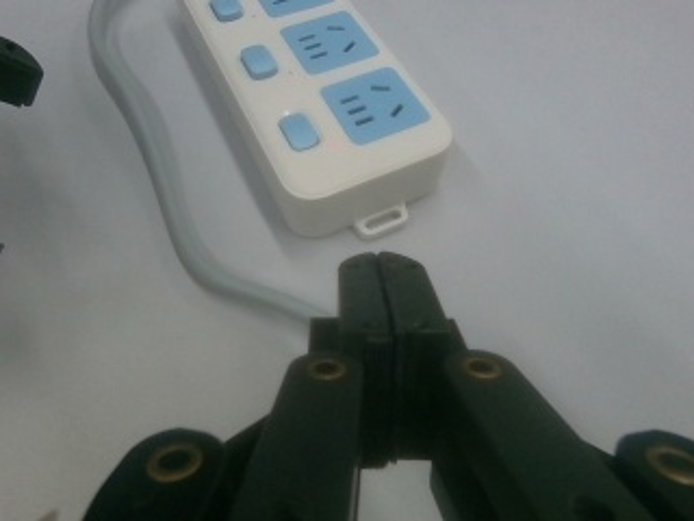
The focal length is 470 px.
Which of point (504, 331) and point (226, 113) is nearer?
point (504, 331)

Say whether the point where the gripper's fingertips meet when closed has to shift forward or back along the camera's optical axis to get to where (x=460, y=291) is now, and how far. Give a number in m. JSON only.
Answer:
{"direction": "forward", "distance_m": 0.073}

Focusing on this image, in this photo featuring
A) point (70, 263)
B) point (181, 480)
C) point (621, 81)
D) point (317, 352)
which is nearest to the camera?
point (181, 480)

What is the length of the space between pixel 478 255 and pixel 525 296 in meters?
0.024

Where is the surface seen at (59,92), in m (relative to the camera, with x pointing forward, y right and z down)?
(0.226, -0.141, -0.082)

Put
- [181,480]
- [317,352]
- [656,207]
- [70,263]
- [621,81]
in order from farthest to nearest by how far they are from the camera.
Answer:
[621,81] > [656,207] > [70,263] > [317,352] > [181,480]

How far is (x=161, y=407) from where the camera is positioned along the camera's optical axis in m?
0.160

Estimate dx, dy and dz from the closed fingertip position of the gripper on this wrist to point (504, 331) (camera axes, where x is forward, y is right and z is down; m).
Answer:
(0.066, 0.053, 0.020)

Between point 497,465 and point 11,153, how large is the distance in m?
0.239

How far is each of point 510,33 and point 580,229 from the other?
0.125 m

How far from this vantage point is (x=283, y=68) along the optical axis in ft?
0.648

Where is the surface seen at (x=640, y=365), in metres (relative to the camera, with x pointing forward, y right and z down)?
(0.175, 0.108, 0.039)

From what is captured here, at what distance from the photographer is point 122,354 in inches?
6.60

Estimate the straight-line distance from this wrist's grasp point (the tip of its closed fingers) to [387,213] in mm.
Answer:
89

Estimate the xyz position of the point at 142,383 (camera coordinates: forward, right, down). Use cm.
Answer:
(16.4, -7.2, 4.3)

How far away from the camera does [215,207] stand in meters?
0.198

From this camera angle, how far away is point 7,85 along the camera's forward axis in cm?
16.6

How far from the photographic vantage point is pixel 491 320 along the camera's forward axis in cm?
18.1

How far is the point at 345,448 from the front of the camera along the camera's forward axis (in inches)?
2.20

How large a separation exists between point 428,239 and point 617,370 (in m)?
0.084

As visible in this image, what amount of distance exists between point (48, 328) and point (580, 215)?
218mm

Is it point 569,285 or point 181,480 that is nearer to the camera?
point 181,480

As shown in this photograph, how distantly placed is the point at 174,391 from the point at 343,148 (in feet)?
0.352

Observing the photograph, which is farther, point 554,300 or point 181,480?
point 554,300

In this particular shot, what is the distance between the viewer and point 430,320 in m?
0.081

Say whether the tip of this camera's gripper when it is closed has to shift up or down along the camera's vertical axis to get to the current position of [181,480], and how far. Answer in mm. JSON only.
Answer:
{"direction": "down", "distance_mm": 19}

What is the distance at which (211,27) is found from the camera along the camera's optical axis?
0.685 feet
